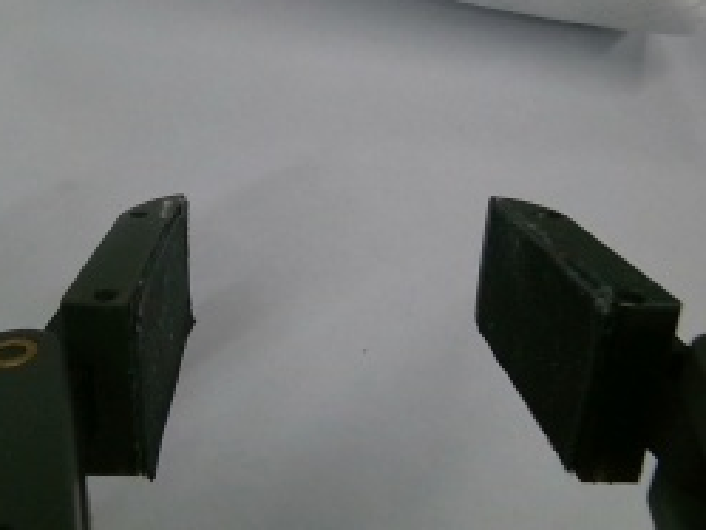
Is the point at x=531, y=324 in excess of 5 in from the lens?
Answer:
no
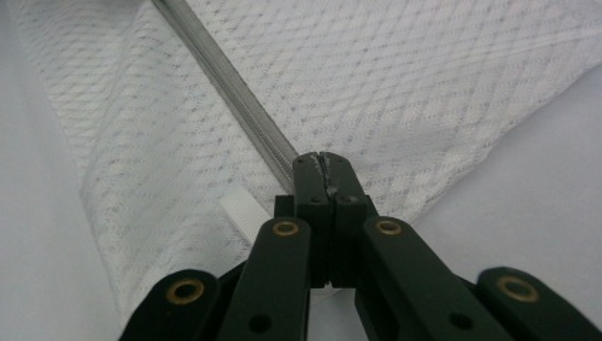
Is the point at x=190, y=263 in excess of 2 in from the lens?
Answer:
yes
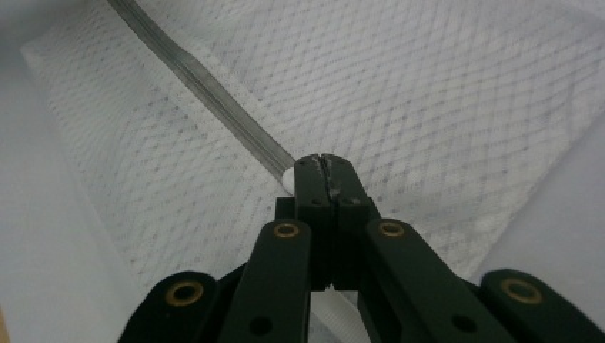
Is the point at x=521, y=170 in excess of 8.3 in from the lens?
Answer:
no
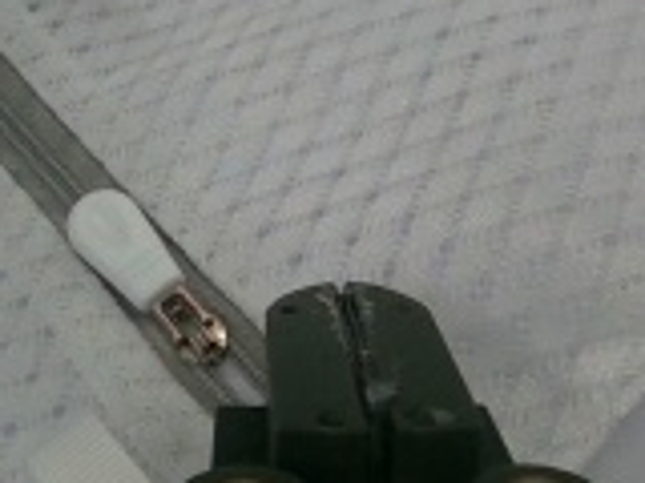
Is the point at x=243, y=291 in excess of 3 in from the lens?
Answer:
yes
